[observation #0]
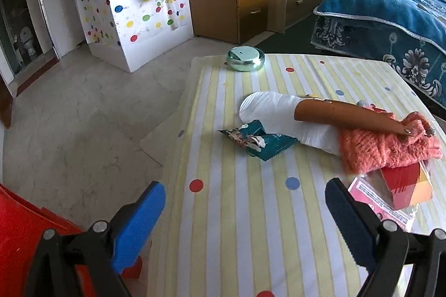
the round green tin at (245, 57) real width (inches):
3
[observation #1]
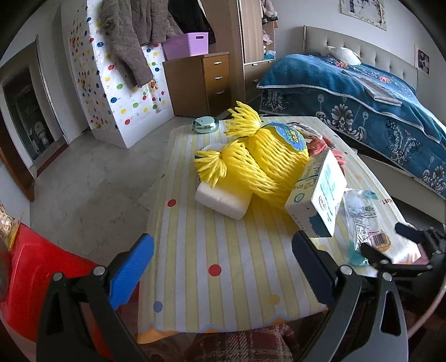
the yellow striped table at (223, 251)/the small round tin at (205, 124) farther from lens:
small round tin
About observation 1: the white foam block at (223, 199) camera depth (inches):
9
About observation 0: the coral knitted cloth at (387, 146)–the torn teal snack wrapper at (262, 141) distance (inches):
6
